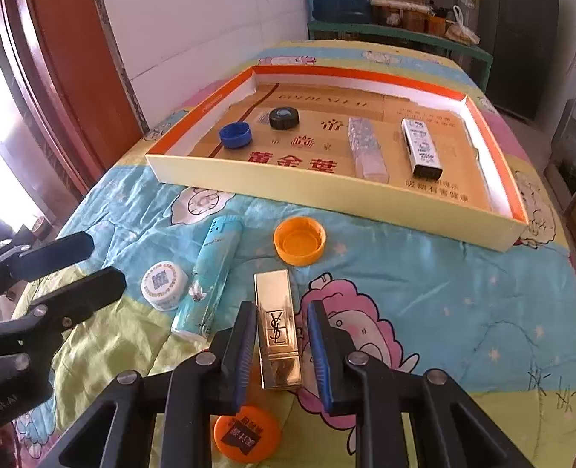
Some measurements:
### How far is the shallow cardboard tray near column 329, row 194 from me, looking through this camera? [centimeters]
16.5 cm.

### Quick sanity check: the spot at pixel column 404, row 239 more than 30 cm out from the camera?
No.

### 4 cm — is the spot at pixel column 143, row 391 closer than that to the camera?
No.

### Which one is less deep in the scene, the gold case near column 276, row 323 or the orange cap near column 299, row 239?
The gold case.

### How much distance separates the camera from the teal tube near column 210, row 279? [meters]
0.143 m.

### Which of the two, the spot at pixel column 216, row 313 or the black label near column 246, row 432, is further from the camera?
The spot at pixel column 216, row 313.

